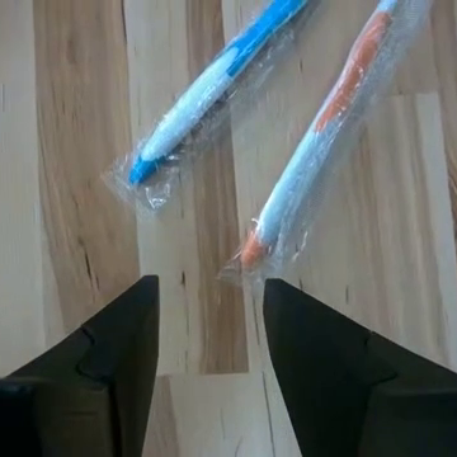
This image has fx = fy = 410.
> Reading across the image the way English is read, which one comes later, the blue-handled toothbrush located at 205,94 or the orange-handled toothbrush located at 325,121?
the orange-handled toothbrush
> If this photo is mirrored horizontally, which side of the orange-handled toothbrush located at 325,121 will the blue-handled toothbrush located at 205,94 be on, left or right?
right
